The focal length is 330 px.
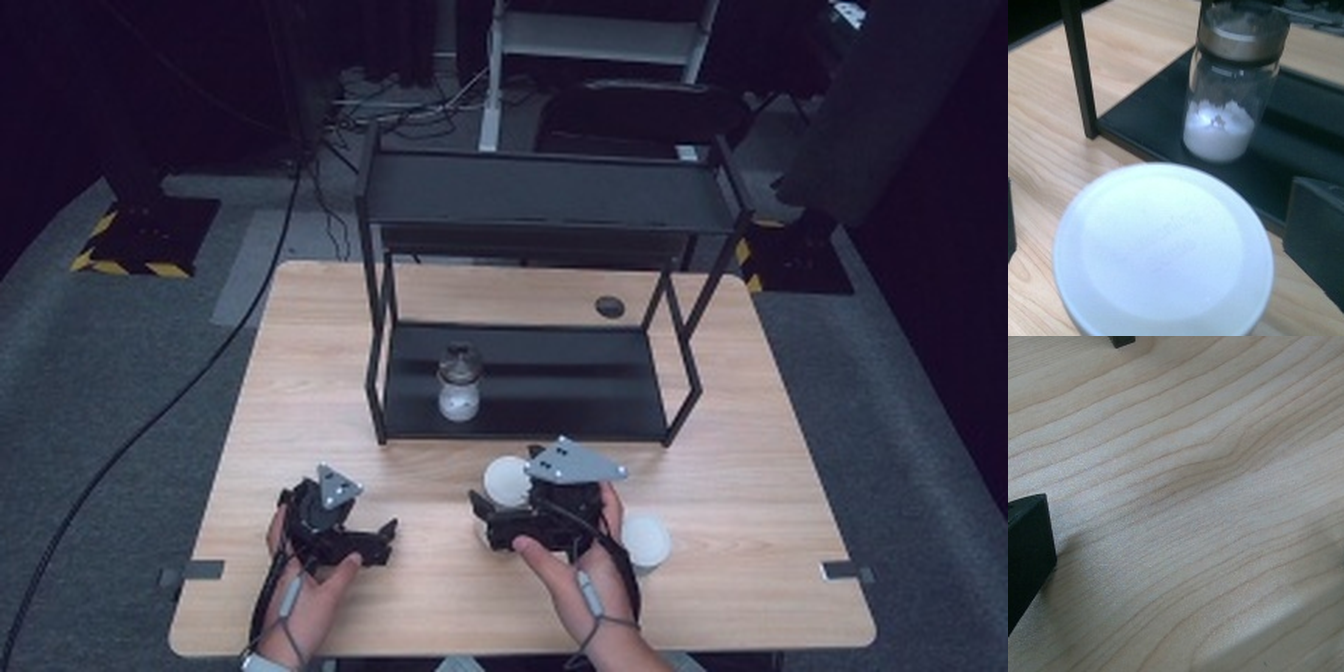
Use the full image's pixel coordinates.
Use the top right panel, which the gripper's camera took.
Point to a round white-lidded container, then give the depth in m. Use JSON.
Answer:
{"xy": [1163, 249], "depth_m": 0.082}

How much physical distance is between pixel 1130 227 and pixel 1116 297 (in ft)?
0.06

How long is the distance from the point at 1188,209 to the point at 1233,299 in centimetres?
2.5

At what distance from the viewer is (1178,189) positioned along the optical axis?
96mm

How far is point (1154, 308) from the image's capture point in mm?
72

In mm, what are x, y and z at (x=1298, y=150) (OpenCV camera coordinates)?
(100, -14, 296)

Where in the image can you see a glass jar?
(1230,86)

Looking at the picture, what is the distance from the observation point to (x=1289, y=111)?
0.33 meters

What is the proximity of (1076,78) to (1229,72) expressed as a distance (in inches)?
4.79

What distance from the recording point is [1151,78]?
1.176 feet

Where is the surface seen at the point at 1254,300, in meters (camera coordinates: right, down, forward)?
(0.017, 0.030, 0.077)

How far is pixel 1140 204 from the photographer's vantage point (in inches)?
3.56

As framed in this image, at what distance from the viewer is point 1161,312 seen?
72 millimetres

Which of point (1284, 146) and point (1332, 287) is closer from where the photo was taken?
point (1332, 287)

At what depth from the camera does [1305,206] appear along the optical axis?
0.09 meters

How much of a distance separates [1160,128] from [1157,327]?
0.24 meters

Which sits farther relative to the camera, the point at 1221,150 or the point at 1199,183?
the point at 1221,150

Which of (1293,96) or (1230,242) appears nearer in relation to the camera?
(1230,242)

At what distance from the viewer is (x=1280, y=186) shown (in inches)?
10.46
